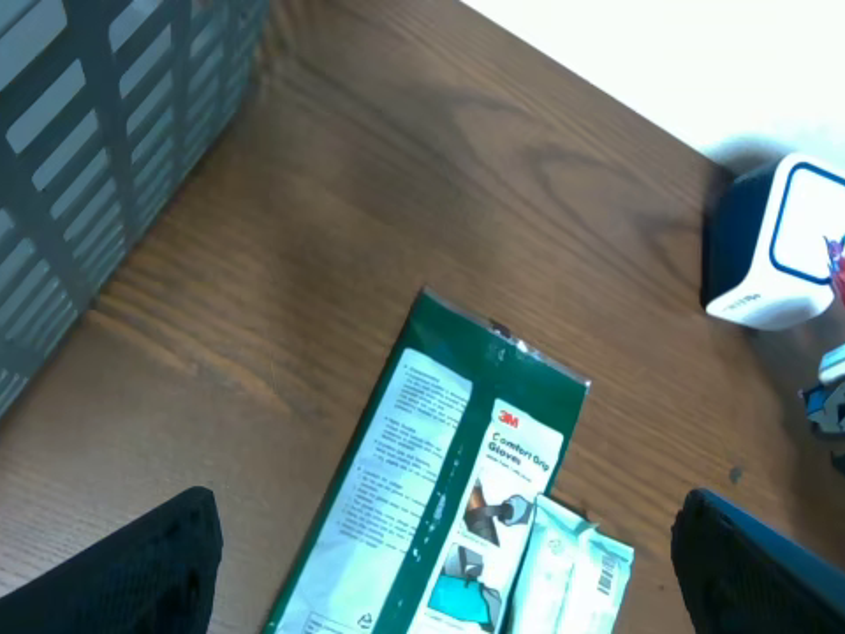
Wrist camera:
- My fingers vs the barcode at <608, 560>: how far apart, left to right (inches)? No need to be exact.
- right: 4 inches
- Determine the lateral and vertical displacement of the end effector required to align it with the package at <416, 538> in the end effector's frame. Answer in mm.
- left: 15 millimeters, down: 194 millimeters
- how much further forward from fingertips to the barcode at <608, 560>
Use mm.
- around 198 millimeters
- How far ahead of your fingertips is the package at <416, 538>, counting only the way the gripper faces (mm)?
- around 176 millimeters
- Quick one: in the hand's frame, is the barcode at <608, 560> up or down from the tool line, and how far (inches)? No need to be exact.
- down: 9 inches
